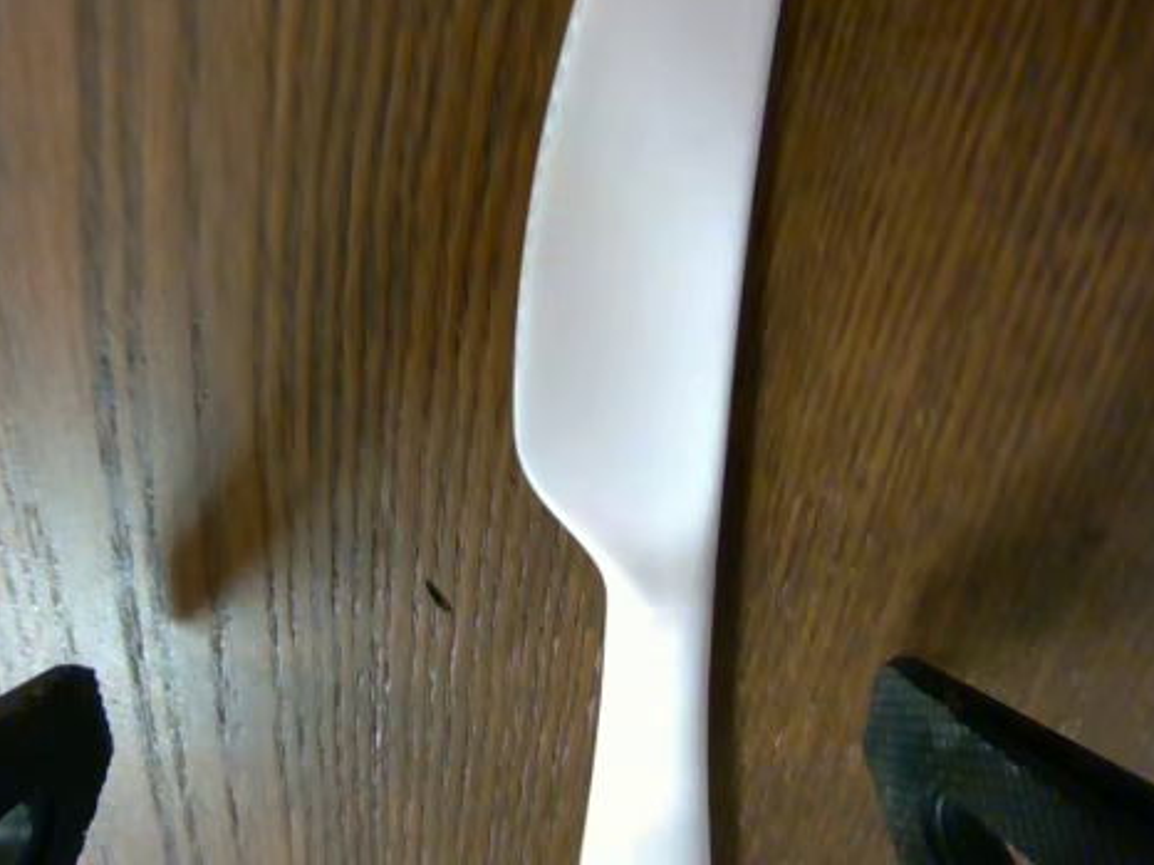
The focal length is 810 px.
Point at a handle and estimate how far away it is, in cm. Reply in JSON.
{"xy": [647, 824], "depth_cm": 11.2}
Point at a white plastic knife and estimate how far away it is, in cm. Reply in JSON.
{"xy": [635, 234], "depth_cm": 7.8}
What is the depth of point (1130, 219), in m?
0.079
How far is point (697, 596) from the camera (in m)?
0.094
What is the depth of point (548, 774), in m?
0.113
